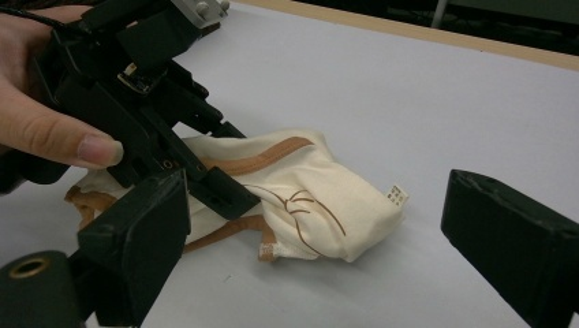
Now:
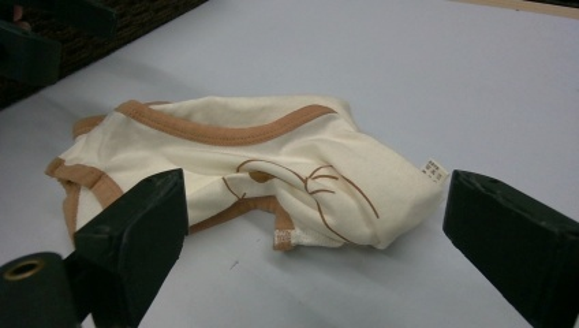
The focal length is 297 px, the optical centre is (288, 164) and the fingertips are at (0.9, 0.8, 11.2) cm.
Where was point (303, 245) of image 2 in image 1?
[284, 257]
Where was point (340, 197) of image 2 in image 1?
[314, 216]
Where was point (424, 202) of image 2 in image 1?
[385, 222]
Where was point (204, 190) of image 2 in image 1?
[200, 213]
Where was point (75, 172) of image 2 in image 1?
[90, 198]
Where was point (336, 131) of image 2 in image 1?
[313, 161]
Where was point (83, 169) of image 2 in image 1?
[96, 195]
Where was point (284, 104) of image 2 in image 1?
[268, 139]
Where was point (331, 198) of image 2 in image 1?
[306, 217]
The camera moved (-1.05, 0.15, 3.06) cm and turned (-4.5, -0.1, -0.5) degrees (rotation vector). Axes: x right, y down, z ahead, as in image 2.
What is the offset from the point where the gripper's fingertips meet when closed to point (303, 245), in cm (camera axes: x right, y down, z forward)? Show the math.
Same point in image 1: (284, 257)
Lens distortion: small
Corrected for the turn = (284, 257) rotated by (4.5, 0.1, 0.5) degrees = (284, 232)
Disparity in x = 284 - 303 = -19 px
Pixels from centre = 284 - 288 = -4 px
Depth = (focal length * move right - pixels from centre * move ahead) / disparity = (297 * (-1.05) - (-4) * 3.06) / (-19) = (-311.85 - (-12.24)) / (-19) = -299.61 / (-19) = 15.8 cm
Right of the camera = (x - centre x) * depth / focal length = (303 - 288) * 15.8 / 297 = 0.8 cm
Down from the camera = (y - centre y) * depth / focal length = (245 - 164) * 15.8 / 297 = 4.3 cm
Offset = (right, down, depth) - fingertips = (0.8, 4.3, 15.8) - (0.9, 0.8, 11.2) = (-0.1, 3.5, 4.6) cm
Is that point where the fingertips would close? no
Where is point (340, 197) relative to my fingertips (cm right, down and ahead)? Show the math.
Same point in image 1: (314, 216)
Lens distortion: small
Corrected for the turn = (314, 216) rotated by (4.5, 0.1, 0.5) degrees = (314, 192)
Disparity in x = 314 - 340 = -26 px
Pixels from centre = 314 - 288 = 26 px
Depth = (focal length * move right - pixels from centre * move ahead) / disparity = (297 * (-1.05) - 26 * 3.06) / (-26) = (-311.85 - 79.56) / (-26) = -391.41 / (-26) = 15.1 cm
Right of the camera = (x - centre x) * depth / focal length = (340 - 288) * 15.1 / 297 = 2.6 cm
Down from the camera = (y - centre y) * depth / focal length = (197 - 164) * 15.1 / 297 = 1.7 cm
Offset = (right, down, depth) - fingertips = (2.6, 1.7, 15.1) - (0.9, 0.8, 11.2) = (1.7, 0.9, 3.9) cm
Is that point where the fingertips would close? no
